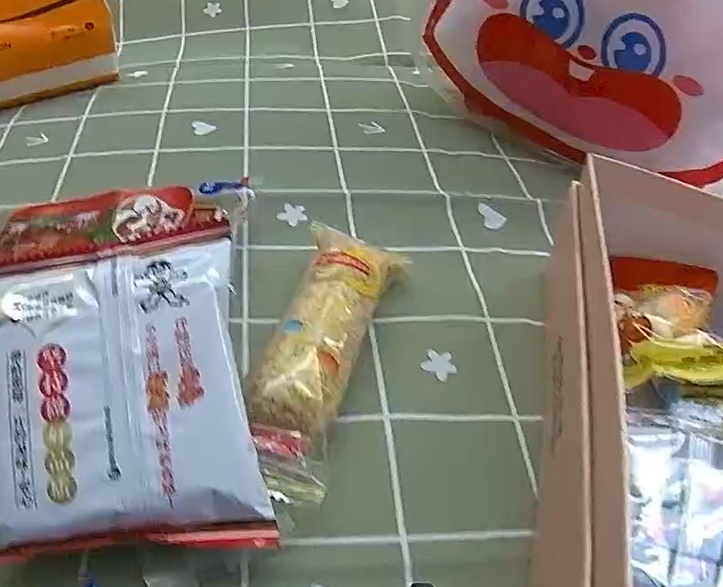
spatial distance point <340, 280> to the green checked tablecloth at <333, 116>	0.189 m
which farther the green checked tablecloth at <333, 116> vs point <17, 461>	the green checked tablecloth at <333, 116>
distance from point <411, 96> to the orange tissue box at <2, 56>	0.270 m
estimated 3D distance, point <670, 157> to point <483, 61>	0.122 m
